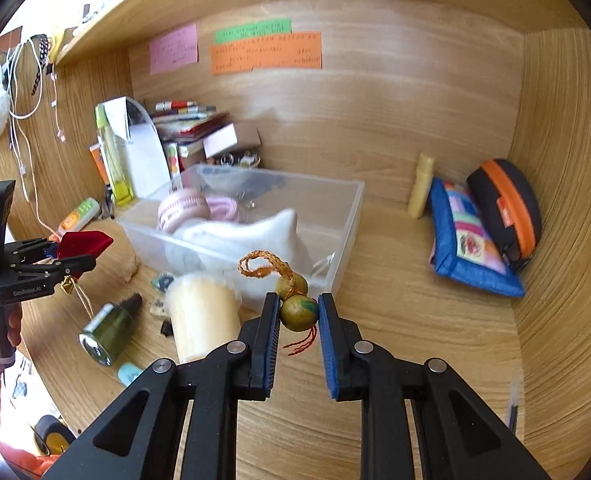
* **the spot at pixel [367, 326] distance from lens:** 21.2 cm
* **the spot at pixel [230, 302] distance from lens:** 18.2 cm
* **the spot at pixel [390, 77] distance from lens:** 27.5 cm
